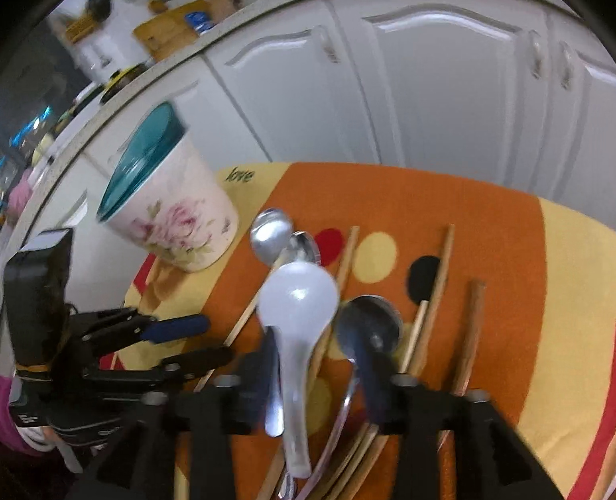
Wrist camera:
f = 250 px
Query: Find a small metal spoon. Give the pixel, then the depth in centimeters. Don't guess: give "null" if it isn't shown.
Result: 369,324, 12.2 cm
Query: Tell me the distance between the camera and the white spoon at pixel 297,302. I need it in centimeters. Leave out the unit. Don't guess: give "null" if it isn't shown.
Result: 15.7
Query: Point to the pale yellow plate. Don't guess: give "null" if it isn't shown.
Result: null
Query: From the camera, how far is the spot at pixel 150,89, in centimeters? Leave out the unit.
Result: 46.7
